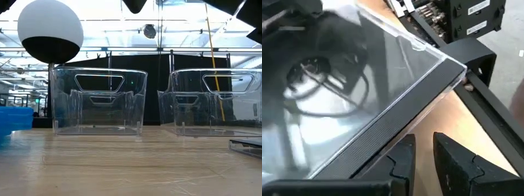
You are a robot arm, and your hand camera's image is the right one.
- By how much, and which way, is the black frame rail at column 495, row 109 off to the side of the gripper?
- 5 centimetres right
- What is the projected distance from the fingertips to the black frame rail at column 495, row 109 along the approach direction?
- 1 centimetre
